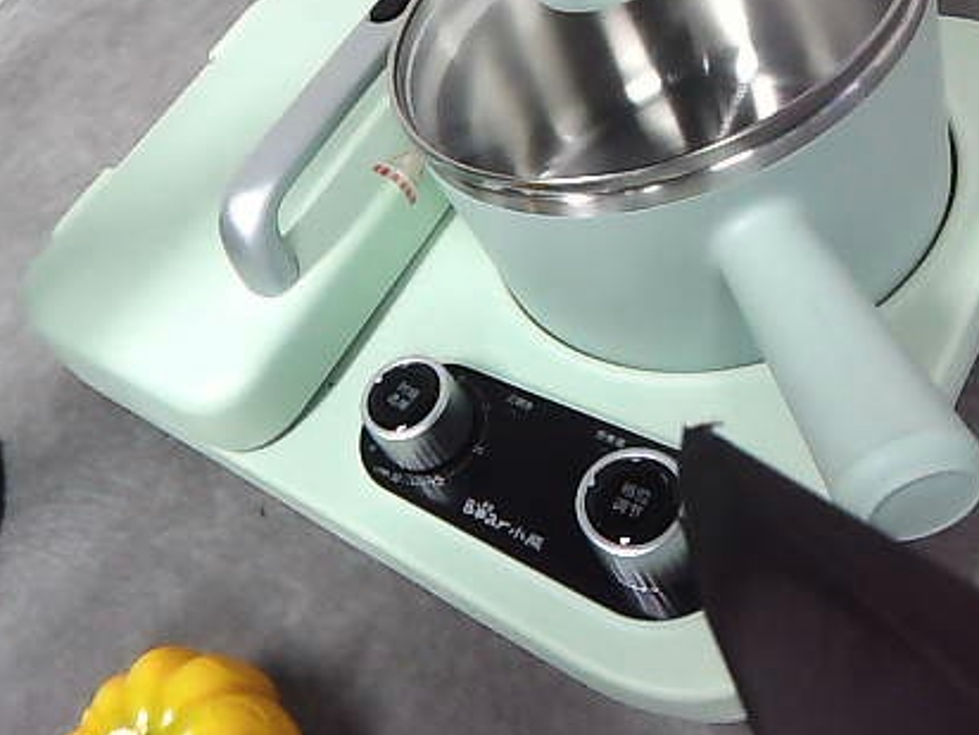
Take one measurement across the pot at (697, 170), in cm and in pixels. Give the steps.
Physical size ≈ 14.2 cm
Opposite edges: (462, 217), (951, 166)
Apparent size = √((951 − 462)² + (217 − 166)²) = 492 px
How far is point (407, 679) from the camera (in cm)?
36.8
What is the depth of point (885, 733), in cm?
8.4
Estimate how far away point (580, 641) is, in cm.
29.5
